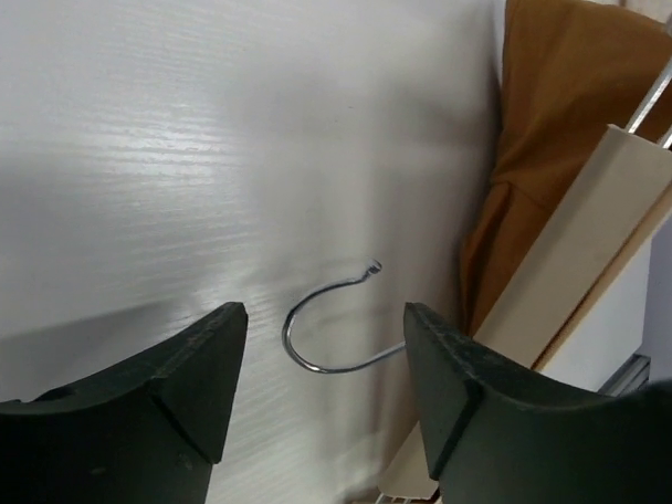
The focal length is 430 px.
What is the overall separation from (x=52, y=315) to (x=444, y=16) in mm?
251

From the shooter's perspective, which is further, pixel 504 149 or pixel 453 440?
pixel 504 149

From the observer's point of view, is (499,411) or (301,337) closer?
(499,411)

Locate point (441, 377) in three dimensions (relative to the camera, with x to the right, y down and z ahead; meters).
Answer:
(0.025, 0.030, 0.102)

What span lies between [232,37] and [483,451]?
16.4 cm

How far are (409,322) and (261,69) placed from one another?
0.383 feet

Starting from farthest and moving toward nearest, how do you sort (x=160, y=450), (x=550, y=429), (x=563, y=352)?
1. (x=563, y=352)
2. (x=160, y=450)
3. (x=550, y=429)

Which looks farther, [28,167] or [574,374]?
[574,374]

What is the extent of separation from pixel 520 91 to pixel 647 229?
148 millimetres

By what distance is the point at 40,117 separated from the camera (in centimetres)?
13.0

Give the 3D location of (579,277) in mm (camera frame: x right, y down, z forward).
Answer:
(89, 9, 156)

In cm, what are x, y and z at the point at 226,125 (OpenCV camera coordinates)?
(-4.3, -4.9, 16.9)

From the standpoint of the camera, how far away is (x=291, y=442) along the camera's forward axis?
20.7cm

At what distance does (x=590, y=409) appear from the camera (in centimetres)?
4.2

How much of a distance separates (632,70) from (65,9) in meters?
0.228

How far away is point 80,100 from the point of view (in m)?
0.136

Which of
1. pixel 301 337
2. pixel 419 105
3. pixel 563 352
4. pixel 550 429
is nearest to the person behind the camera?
pixel 550 429

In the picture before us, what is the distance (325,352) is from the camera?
216 millimetres

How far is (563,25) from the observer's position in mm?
230

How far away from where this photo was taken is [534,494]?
0.059 meters

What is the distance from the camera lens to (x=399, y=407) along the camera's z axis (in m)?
0.262

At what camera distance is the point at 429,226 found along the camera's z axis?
10.41 inches

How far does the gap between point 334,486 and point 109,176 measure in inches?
7.49
